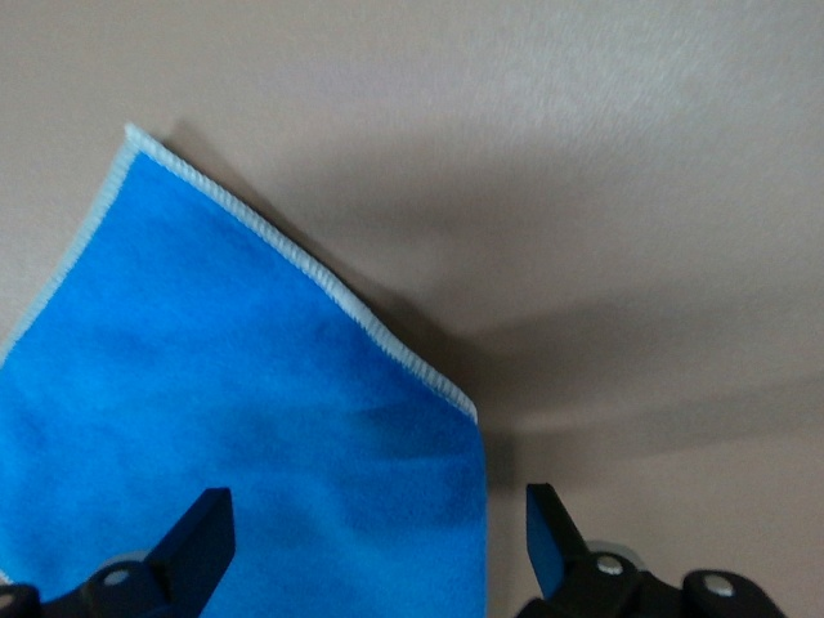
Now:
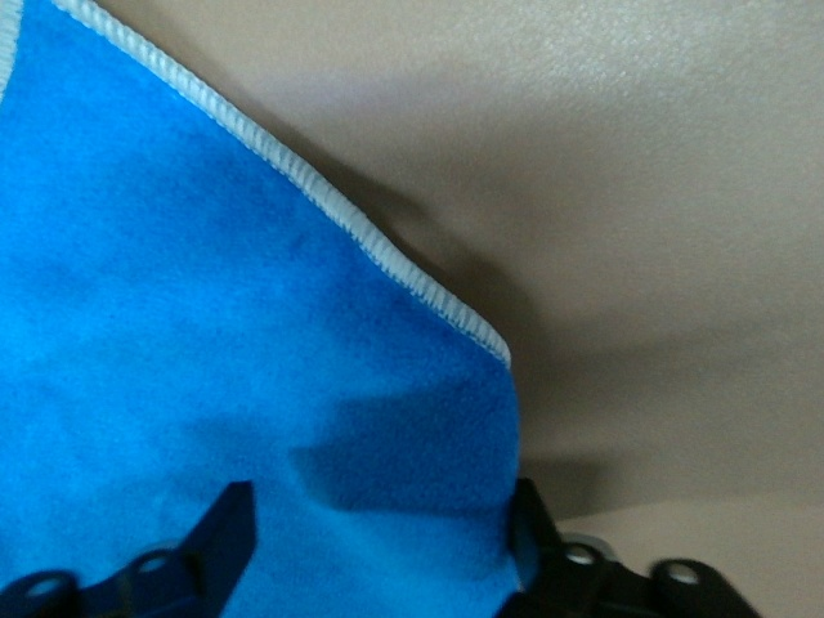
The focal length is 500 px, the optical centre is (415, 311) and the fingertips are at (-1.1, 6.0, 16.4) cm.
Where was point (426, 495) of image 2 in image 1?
[414, 513]
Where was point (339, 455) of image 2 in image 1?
[346, 484]
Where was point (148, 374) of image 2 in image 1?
[194, 420]
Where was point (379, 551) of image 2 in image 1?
[375, 561]
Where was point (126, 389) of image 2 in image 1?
[175, 432]
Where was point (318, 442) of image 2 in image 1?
[329, 474]
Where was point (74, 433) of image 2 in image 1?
[127, 467]
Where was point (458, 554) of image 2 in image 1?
[438, 559]
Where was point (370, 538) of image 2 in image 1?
[368, 551]
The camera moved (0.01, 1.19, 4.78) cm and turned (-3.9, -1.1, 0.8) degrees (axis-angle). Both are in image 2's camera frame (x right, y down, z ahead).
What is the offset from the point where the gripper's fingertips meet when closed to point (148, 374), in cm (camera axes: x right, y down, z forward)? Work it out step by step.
Same point in image 1: (194, 420)
Lens distortion: small
Without the rotation = (194, 420) rotated by (3.9, 1.1, -0.8) degrees = (209, 387)
Shift in x = 209 - 148 = 61 px
Pixels from centre = 209 - 415 = -206 px
Depth = (focal length * move right - pixels from centre * move ahead) / shift = (500 * 0.01 - (-206) * 4.78) / 61 = (5 - (-984.68)) / 61 = 989.68 / 61 = 16.2 cm
Right of the camera = (x - centre x) * depth / focal length = (148 - 415) * 16.2 / 500 = -8.7 cm
Down from the camera = (y - centre y) * depth / focal length = (374 - 311) * 16.2 / 500 = 2.0 cm
From the fingertips = (right, down, depth) - fingertips = (-8.7, 2.0, 16.2) - (-1.1, 6.0, 16.4) = (-7.6, -4.0, -0.2) cm
Between the fingers? no
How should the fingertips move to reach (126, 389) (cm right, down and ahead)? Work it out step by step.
Same point in image 1: (175, 432)
Lens distortion: small
Without the rotation = (175, 432) rotated by (3.9, 1.1, -0.8) degrees = (191, 399)
Shift in x = 191 - 126 = 65 px
Pixels from centre = 191 - 415 = -224 px
Depth = (focal length * move right - pixels from centre * move ahead) / shift = (500 * 0.01 - (-224) * 4.78) / 65 = (5 - (-1070.72)) / 65 = 1075.72 / 65 = 16.5 cm
Right of the camera = (x - centre x) * depth / focal length = (126 - 415) * 16.5 / 500 = -9.5 cm
Down from the camera = (y - centre y) * depth / focal length = (389 - 311) * 16.5 / 500 = 2.6 cm
From the fingertips = (right, down, depth) - fingertips = (-9.5, 2.6, 16.5) - (-1.1, 6.0, 16.4) = (-8.4, -3.4, 0.1) cm
Between the fingers? no
